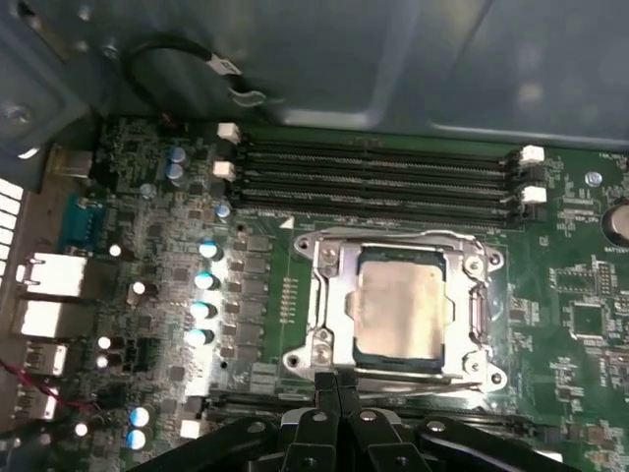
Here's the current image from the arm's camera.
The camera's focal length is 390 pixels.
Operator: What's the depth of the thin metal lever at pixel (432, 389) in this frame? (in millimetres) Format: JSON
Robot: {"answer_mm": 176}
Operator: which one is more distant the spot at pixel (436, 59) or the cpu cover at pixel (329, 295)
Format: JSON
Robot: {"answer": "cpu cover at pixel (329, 295)"}
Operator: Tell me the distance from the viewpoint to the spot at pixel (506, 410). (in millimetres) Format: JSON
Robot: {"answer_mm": 176}
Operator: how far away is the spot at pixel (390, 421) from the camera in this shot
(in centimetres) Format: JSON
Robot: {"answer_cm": 12}
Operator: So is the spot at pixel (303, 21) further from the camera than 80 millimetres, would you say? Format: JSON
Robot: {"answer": true}
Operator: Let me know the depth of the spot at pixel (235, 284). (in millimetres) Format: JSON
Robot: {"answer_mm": 187}
